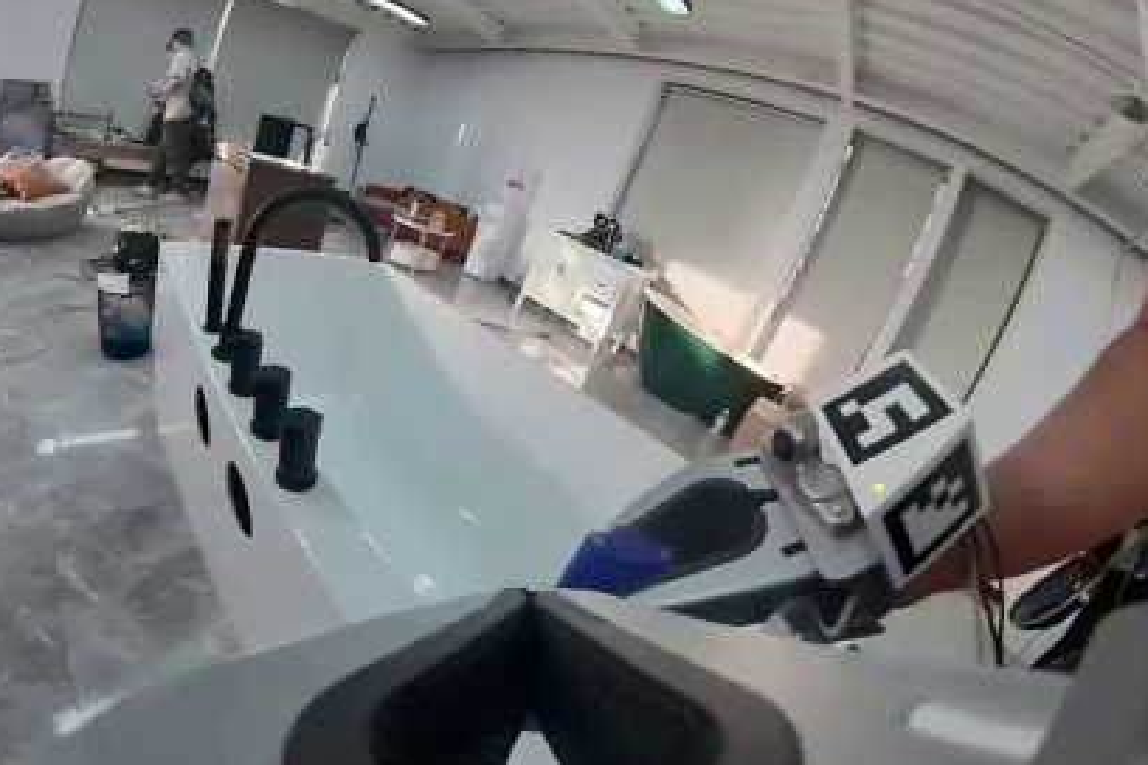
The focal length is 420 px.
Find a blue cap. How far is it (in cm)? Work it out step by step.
Pixel: (620, 563)
Edge pixels: (569, 561), (676, 561)
Size in the image = 676 - 569 = 107 px
Physical size ≈ 5.6 cm
Depth = focal length × physical size / size in the image = 420 × 5.6 / 107 = 22.0 cm
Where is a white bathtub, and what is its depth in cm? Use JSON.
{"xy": [445, 473], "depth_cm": 120.9}
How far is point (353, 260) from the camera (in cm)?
137.1
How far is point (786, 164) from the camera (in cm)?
300.7
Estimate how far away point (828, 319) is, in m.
3.010
